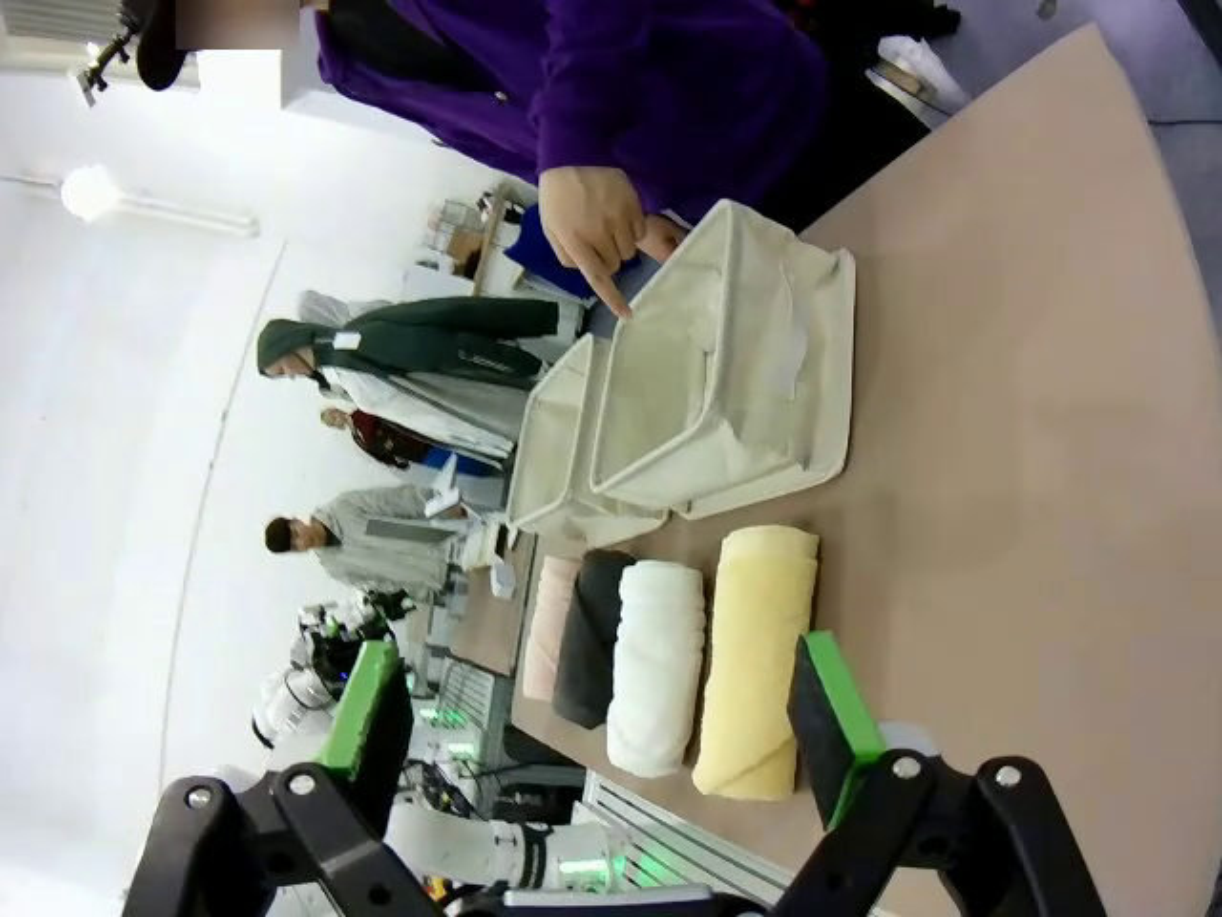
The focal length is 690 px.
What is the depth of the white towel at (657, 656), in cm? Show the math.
Real span ≈ 21.0 cm
Opposite edges: (646, 777), (667, 562)
Span in the image = √((667 − 646)² + (777 − 562)²) = 216 px
Distance = focal length × real span ÷ span in the image = 690 × 21.0 ÷ 216 = 67.1 cm
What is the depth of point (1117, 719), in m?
0.269
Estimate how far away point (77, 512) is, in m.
4.191
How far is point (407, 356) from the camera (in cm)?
202.5
